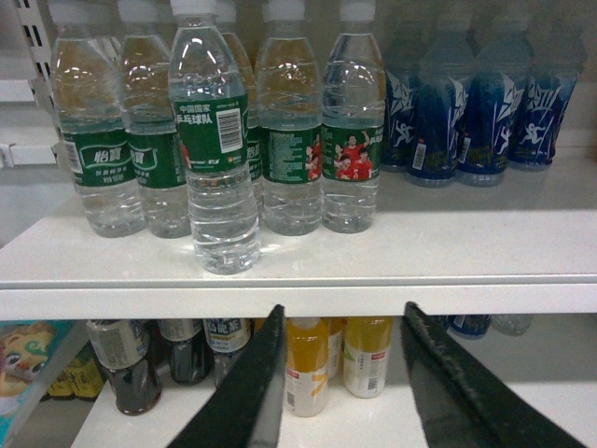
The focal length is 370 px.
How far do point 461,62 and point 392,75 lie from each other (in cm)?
9.0

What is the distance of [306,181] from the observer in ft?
1.24

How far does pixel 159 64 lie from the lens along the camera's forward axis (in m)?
0.33

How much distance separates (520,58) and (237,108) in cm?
38.9

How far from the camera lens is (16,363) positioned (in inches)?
19.90

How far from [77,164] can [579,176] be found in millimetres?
668

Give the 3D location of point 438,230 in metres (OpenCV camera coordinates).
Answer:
(0.151, -0.004, 0.420)

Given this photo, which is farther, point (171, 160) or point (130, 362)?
point (130, 362)

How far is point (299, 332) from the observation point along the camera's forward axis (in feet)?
1.55

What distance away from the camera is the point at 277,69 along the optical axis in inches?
13.20

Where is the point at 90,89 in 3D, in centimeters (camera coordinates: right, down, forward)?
(-19.7, -13.3, 33.9)

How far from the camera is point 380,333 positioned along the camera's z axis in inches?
19.87

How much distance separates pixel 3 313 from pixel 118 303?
0.10 meters

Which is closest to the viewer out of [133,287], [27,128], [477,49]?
[133,287]

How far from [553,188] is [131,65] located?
55.1 cm

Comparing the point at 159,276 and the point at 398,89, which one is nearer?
the point at 159,276

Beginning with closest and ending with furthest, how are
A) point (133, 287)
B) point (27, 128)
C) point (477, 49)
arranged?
1. point (133, 287)
2. point (477, 49)
3. point (27, 128)

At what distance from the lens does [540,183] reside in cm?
54.0

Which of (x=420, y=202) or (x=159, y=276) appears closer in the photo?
(x=159, y=276)

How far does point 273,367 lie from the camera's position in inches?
3.01

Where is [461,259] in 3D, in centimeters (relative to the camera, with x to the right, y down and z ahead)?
(15.4, 2.6, 36.8)

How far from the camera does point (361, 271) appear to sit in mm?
351

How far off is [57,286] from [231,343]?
0.23m
